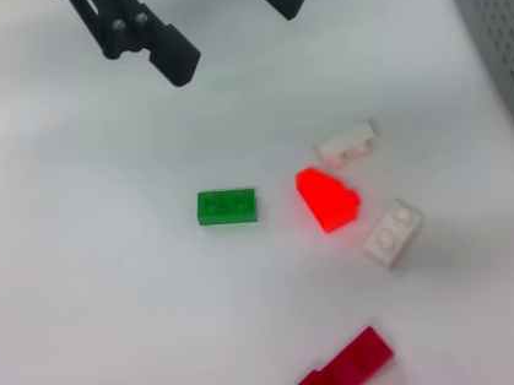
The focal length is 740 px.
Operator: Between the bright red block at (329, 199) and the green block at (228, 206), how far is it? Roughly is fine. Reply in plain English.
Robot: Approximately 5 centimeters.
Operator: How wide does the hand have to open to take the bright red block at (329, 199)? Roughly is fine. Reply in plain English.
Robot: Approximately 2 centimeters.
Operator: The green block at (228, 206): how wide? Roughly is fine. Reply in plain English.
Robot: Maybe 2 centimeters.
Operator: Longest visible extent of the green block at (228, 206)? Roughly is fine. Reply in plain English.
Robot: 3 centimeters, roughly.
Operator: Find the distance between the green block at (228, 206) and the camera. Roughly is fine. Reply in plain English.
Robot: Estimated at 40 centimeters.
